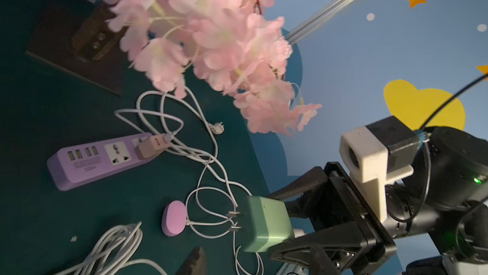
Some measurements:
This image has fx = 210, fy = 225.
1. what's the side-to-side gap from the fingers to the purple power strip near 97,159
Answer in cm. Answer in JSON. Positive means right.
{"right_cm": -23.8}
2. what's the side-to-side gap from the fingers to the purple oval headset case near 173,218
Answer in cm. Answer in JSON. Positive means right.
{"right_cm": -15.5}
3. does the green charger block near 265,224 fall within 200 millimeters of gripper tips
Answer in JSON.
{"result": true}
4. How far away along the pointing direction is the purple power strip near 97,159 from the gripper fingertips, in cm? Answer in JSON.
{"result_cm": 20.0}
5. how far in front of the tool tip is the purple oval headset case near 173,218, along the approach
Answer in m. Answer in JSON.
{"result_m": 0.218}
